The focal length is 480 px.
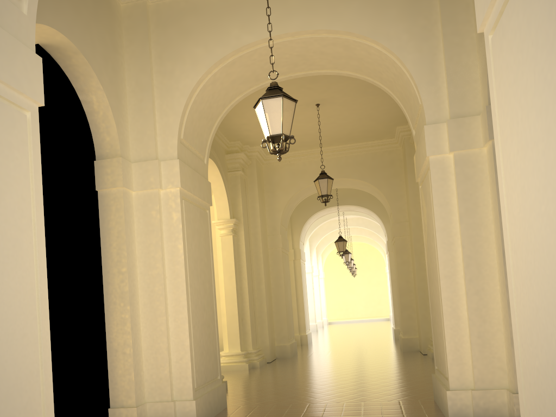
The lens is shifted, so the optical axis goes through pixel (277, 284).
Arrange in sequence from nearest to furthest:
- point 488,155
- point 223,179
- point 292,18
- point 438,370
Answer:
point 488,155
point 292,18
point 438,370
point 223,179

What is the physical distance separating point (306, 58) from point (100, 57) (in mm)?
3128

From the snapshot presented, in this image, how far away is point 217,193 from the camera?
13.4 metres

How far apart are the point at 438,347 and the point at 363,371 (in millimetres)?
4351

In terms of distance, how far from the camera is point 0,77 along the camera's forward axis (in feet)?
11.8

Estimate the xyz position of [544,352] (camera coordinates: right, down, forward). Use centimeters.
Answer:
(153, 39, 273)

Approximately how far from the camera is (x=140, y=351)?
22.9 ft

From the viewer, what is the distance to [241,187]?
14070 mm

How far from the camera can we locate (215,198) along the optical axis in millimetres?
13449

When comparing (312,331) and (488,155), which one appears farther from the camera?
(312,331)

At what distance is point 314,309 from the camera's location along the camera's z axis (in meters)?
28.8

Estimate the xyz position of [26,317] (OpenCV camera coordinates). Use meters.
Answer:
(-1.97, 0.26, 3.73)

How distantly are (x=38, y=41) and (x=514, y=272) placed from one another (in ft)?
19.6

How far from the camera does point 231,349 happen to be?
1348cm

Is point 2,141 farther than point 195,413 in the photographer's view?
No

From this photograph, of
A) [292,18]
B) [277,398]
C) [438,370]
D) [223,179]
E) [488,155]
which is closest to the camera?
[488,155]

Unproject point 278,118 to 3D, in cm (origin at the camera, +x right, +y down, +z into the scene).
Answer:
(1, -179, 511)

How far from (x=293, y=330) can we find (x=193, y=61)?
10.8 m

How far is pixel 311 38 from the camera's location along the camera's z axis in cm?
705

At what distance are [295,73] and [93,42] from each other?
130 inches

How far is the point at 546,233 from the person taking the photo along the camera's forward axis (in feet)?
8.39

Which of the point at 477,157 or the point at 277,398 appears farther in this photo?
the point at 277,398

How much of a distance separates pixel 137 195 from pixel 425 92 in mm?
4368
